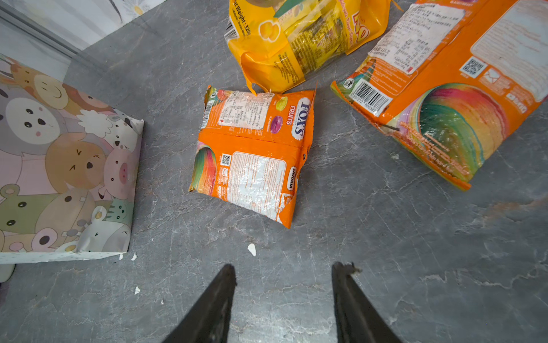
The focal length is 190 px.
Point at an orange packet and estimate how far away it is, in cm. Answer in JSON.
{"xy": [257, 131], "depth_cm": 20.2}
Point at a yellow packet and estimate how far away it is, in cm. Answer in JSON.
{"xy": [284, 37], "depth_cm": 18.7}
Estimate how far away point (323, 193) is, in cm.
18.9
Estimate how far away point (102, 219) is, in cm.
24.7
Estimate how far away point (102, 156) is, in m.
0.251
